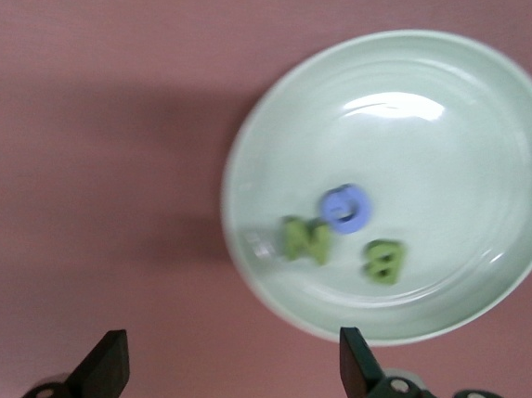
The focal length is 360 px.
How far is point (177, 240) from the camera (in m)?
0.259
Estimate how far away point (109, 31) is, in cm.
21.9
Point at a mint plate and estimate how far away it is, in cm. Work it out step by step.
Position in the image: (478, 119)
Opposite edges: (386, 32), (386, 345)
Span in pixels = 345 - 32 = 313 px
Real span ≈ 19.4 cm
Depth = focal length · real span / span in pixels = 360 · 19.4 / 313 = 22.3 cm
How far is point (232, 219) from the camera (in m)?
0.226
